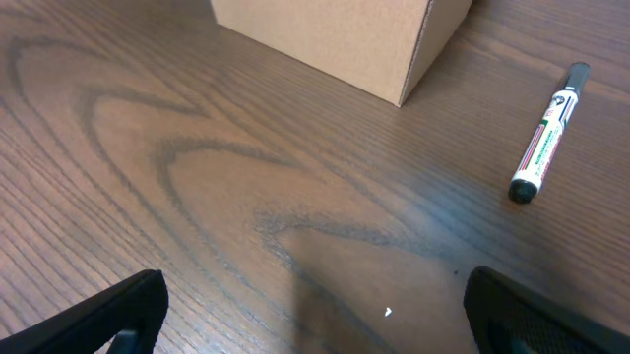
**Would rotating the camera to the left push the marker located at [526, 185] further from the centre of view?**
yes

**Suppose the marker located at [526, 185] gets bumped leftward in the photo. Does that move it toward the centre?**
yes

